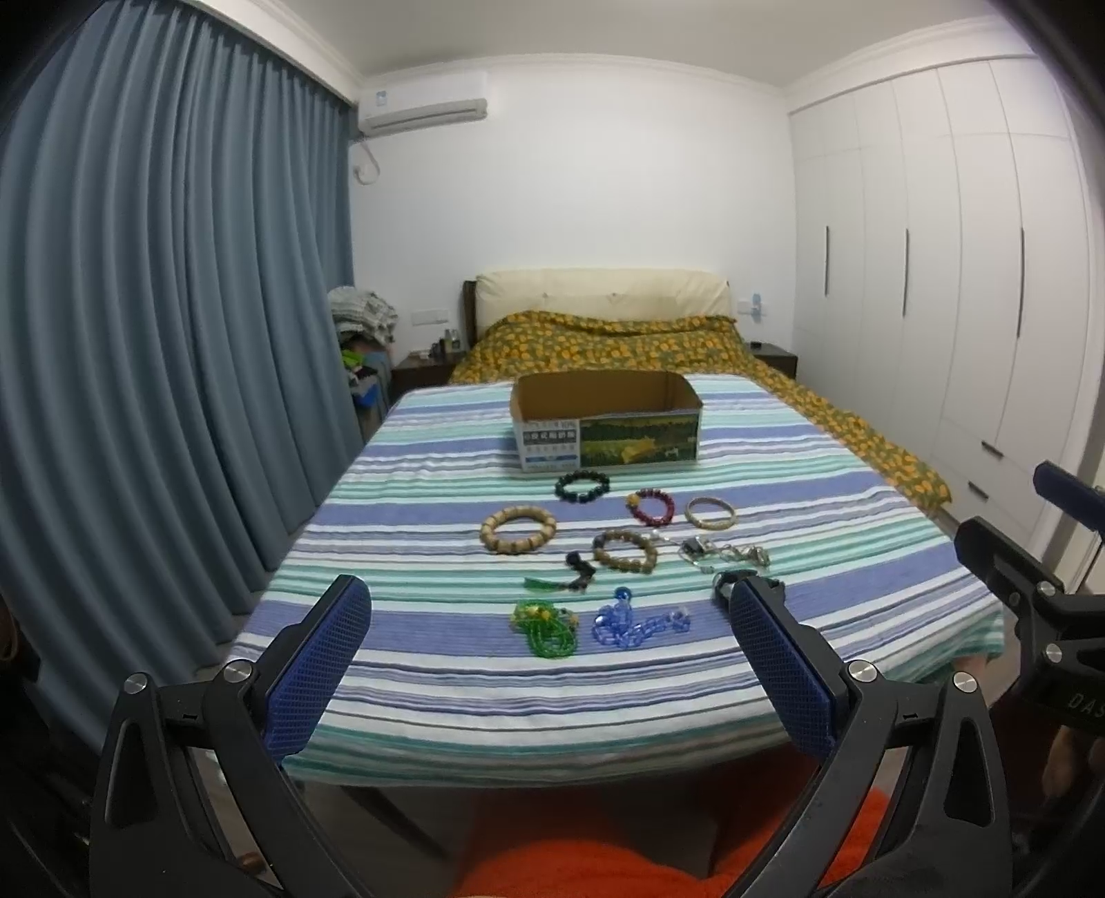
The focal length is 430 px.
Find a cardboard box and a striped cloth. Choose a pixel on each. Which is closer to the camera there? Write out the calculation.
Cardboard box: pixel (596, 428), depth ≈ 60.5 cm
Striped cloth: pixel (443, 700), depth ≈ 29.1 cm
Compare the depths: 29.1 < 60.5
Answer: striped cloth
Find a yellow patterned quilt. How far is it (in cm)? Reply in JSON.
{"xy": [527, 341], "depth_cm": 233.8}
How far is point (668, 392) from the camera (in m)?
0.77
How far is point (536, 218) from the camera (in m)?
2.41
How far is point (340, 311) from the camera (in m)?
2.20
